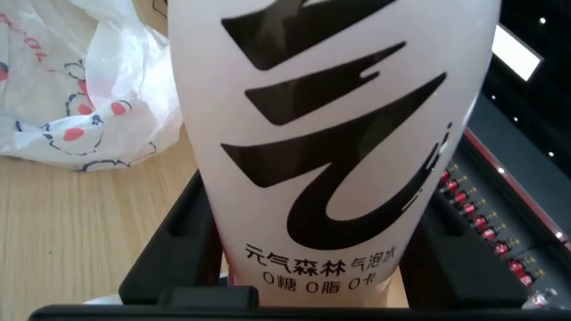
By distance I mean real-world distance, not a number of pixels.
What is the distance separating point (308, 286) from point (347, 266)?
0.01 metres

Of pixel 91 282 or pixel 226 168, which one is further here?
pixel 91 282

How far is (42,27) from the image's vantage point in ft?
0.88

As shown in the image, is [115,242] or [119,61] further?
[119,61]

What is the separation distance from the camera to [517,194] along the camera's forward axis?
1.62m

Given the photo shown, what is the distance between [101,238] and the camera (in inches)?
7.79

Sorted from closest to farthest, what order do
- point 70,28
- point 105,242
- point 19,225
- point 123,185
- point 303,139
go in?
point 303,139, point 19,225, point 105,242, point 123,185, point 70,28

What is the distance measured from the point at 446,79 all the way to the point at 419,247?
49 mm

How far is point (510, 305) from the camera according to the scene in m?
0.06

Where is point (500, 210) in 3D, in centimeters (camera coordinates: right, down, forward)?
(126.7, 28.7, 167.6)

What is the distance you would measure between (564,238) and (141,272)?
2140 mm

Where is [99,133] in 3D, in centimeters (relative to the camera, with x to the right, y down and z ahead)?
(-12.0, -1.9, 18.9)

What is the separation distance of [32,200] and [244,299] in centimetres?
18.3

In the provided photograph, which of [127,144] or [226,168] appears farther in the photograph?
[127,144]

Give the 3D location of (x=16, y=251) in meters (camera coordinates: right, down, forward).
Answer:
(-0.140, 0.047, 0.153)

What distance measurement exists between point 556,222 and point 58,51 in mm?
2196

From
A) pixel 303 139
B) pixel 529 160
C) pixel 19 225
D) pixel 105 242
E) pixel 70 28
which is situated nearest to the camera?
pixel 303 139

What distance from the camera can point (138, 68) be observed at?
30.9 cm

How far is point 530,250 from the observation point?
1.60 meters

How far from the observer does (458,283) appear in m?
0.07

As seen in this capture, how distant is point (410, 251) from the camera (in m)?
0.09

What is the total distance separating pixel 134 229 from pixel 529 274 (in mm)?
2040

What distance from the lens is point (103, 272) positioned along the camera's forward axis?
18.6 centimetres
